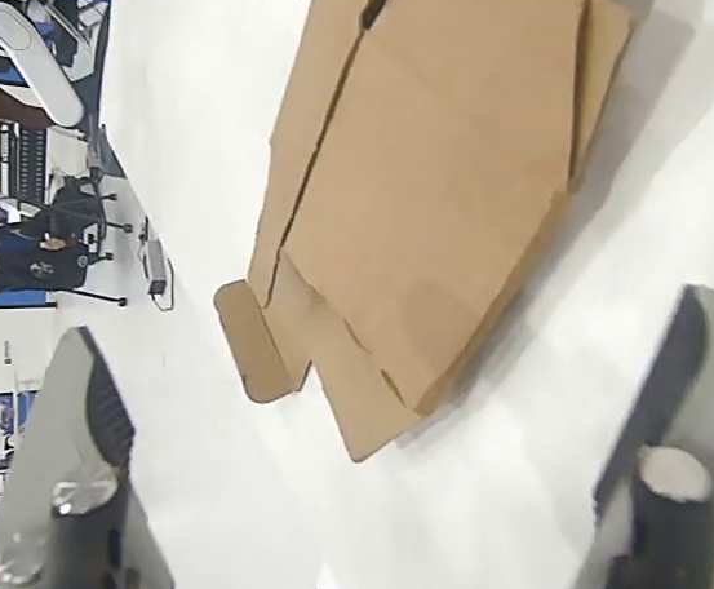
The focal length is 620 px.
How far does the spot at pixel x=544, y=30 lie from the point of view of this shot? The depth is 5.4in.
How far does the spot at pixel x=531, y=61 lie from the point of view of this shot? The depth is 5.6in.
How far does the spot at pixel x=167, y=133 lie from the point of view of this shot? The depth is 18.0in.
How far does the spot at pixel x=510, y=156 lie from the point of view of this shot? The depth is 5.9in.
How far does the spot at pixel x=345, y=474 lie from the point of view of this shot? The depth is 9.5in.
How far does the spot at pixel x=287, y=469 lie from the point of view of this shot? The depth is 11.2in.
